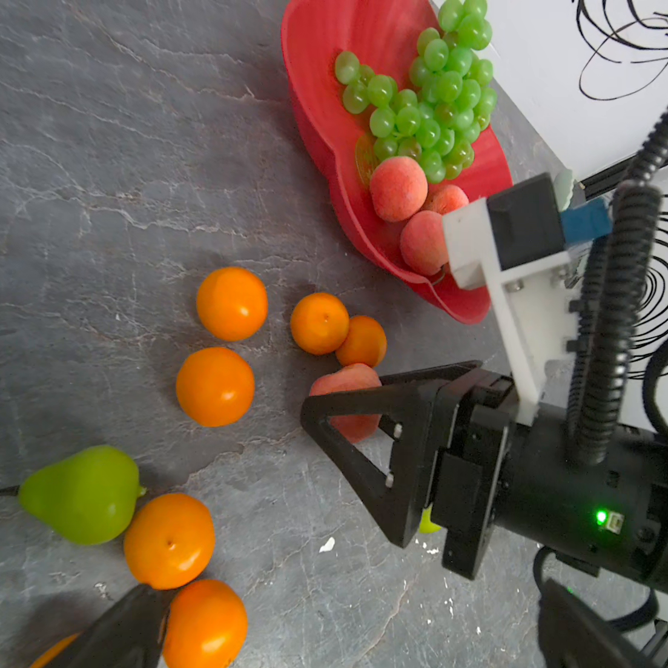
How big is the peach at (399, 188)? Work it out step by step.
Actual span ≈ 4.0 cm
Opposite edges: (370, 191), (427, 186)
Span in the image = √((427 − 370)² + (191 − 186)²) = 57 px
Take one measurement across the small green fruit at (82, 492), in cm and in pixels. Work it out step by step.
Actual span ≈ 2.9 cm
Opposite edges: (67, 458), (104, 542)
Span in the image = √((104 − 67)² + (542 − 458)²) = 92 px
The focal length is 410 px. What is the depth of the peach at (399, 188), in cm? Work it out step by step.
Depth = focal length × actual span / span in the image = 410 × 4.0 / 57 = 28.8 cm
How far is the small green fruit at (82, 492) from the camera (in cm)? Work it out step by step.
Depth = focal length × actual span / span in the image = 410 × 2.9 / 92 = 12.9 cm
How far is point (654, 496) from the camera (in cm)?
14.6
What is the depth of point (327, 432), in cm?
20.0
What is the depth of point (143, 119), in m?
0.20
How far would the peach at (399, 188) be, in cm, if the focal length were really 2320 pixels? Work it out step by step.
Depth = focal length × actual span / span in the image = 2320 × 4.0 / 57 = 162.8 cm
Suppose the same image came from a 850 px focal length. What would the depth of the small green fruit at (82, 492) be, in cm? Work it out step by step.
Depth = focal length × actual span / span in the image = 850 × 2.9 / 92 = 26.8 cm
